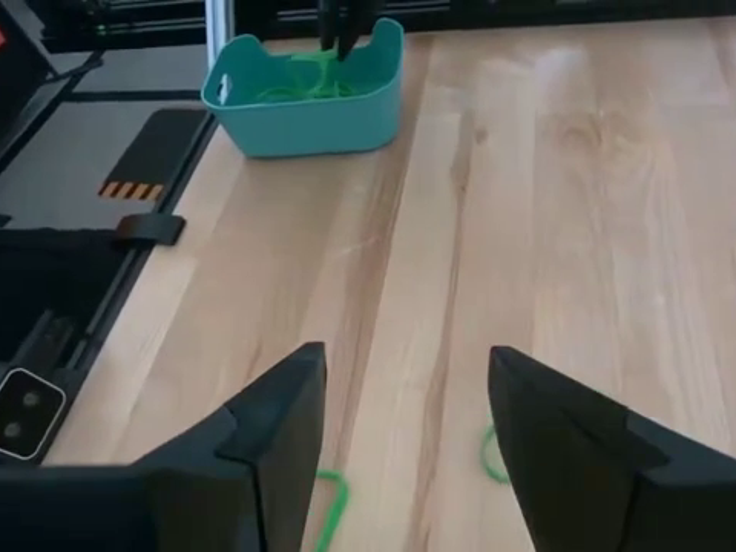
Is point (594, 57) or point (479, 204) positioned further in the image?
point (594, 57)

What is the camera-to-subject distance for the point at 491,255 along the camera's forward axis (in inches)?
12.74

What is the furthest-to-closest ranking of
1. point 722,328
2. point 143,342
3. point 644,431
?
point 143,342, point 722,328, point 644,431

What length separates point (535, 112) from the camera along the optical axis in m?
0.396

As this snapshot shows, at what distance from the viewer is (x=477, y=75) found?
0.436 metres

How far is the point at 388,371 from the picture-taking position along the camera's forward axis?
0.288 m

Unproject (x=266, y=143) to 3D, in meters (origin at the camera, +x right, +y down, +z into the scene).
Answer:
(-0.081, -0.105, 0.392)

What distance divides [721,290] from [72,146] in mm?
2122

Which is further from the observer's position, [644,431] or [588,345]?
[588,345]

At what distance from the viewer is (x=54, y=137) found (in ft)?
6.284

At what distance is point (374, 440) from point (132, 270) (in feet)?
0.741

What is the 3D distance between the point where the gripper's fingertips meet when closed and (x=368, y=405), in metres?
0.178

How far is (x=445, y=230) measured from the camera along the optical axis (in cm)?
34.1

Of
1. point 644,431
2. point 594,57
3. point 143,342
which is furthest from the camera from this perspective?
point 594,57

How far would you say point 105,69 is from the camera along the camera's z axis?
2.168 metres

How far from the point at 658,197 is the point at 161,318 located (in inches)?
13.58

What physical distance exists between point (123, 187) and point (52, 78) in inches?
35.61

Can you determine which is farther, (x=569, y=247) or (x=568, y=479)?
(x=569, y=247)

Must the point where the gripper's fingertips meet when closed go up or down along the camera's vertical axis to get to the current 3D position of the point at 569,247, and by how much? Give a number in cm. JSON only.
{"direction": "up", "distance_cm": 3.7}

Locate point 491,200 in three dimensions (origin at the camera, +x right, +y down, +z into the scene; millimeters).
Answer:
(87, -54, 351)

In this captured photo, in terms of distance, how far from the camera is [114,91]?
6.708 ft

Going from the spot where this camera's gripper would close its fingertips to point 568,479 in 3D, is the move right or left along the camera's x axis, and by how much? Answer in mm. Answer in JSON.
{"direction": "right", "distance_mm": 20}

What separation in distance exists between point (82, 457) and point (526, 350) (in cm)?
26.7

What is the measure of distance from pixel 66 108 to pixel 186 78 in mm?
519

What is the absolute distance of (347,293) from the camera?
0.325 meters

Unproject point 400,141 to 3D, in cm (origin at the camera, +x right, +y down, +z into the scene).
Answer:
(2.7, -10.9, 40.1)

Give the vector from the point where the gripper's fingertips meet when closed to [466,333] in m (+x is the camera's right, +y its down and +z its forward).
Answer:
(0.049, 0.015, 0.185)
